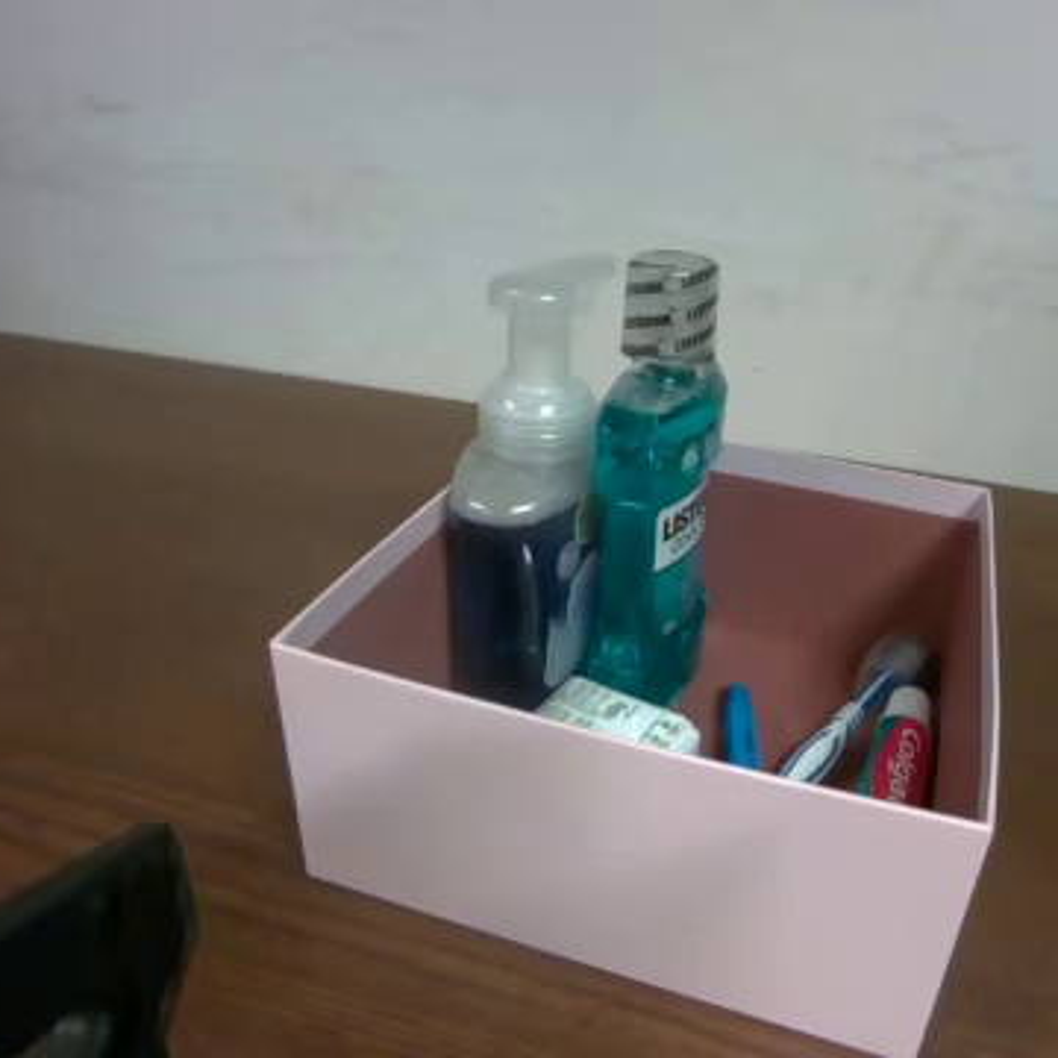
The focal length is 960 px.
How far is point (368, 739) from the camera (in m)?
0.261
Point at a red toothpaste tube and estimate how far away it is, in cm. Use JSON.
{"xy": [897, 774], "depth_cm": 34.2}
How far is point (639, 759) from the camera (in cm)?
23.4
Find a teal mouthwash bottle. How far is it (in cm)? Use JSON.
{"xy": [662, 412], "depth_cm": 31.5}
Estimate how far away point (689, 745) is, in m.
0.330
